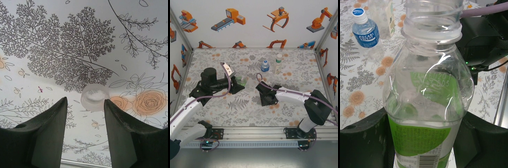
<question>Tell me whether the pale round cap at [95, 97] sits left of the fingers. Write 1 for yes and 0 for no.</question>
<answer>0</answer>
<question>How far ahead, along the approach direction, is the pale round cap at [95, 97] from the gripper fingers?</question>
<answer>~1.3cm</answer>
